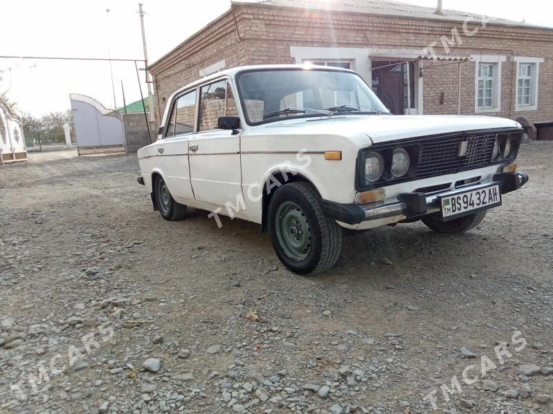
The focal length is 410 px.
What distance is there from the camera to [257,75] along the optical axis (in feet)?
12.8

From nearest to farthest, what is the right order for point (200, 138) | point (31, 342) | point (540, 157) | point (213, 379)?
1. point (213, 379)
2. point (31, 342)
3. point (200, 138)
4. point (540, 157)

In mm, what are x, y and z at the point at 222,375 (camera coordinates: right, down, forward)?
(-281, 878, 2141)

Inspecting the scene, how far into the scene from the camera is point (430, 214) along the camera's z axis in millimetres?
3121

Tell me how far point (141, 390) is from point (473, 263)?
276 centimetres

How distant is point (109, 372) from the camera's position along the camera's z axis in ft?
7.22

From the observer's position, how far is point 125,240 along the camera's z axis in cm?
473

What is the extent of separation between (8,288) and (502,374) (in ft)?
11.7

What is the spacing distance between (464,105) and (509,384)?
13.0 metres

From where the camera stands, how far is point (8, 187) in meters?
10.0

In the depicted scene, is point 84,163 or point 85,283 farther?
point 84,163

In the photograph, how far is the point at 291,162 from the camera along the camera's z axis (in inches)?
124

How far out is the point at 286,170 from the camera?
320 centimetres

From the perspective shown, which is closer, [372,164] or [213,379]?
[213,379]

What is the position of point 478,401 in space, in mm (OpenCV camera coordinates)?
(919, 888, 1872)

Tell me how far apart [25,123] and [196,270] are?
132ft

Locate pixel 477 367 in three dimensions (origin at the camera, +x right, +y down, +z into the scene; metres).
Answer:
(1.04, 0.83, 2.12)

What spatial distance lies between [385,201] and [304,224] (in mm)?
664

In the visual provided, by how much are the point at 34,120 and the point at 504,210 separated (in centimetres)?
4308

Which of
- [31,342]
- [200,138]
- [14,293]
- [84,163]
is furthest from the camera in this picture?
[84,163]

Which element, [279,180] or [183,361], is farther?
[279,180]

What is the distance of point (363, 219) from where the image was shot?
2.69 metres

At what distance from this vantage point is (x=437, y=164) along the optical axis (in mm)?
3066
